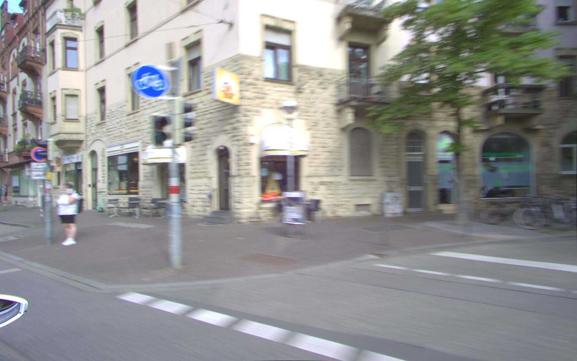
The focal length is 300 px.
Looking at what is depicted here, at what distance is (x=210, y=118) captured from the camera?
11.6 m

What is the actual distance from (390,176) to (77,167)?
2172 cm

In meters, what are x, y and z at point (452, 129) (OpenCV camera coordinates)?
(7.55, -2.52, 13.62)

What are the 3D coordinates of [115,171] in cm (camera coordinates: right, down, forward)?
(-1016, -83, 1731)

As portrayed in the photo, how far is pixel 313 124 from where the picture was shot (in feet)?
38.6

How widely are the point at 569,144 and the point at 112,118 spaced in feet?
85.2

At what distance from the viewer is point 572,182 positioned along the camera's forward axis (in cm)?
1419

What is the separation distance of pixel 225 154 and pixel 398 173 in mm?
7523

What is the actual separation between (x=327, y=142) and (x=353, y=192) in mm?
2315

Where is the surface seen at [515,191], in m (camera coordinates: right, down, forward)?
(11.17, 0.24, 14.53)

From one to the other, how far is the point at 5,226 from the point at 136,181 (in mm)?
5676

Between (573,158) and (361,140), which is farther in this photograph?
(573,158)

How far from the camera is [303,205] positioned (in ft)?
26.2

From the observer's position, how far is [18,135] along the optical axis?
2952 centimetres

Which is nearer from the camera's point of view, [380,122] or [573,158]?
[380,122]

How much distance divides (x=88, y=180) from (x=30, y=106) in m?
10.5

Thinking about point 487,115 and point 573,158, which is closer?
point 487,115

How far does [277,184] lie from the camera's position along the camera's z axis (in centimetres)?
1162

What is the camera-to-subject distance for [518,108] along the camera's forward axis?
13800 millimetres

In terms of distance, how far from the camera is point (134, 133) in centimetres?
1529

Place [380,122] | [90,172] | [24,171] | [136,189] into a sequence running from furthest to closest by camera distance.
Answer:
[24,171] → [90,172] → [136,189] → [380,122]

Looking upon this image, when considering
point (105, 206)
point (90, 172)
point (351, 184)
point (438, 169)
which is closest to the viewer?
point (351, 184)

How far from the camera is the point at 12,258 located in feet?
22.4
